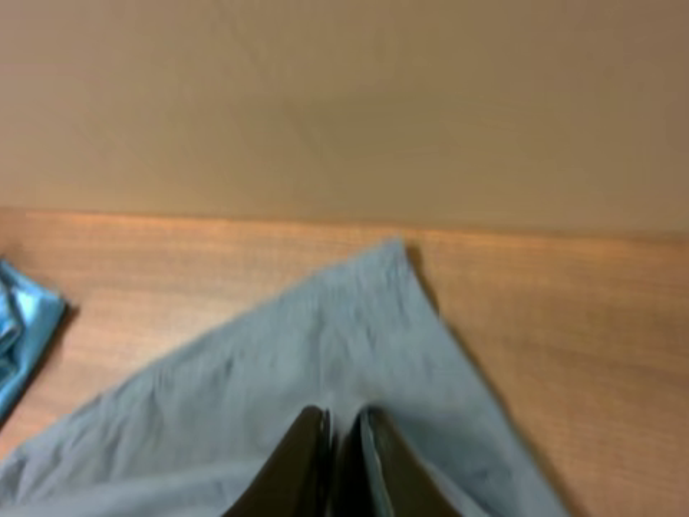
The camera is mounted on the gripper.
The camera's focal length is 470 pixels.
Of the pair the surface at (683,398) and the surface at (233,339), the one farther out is the surface at (233,339).
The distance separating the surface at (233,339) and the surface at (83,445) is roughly one hundred sixty-nine millimetres.
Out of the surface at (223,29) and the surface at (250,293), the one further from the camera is the surface at (250,293).
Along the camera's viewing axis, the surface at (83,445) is four hundred twenty-three millimetres out.
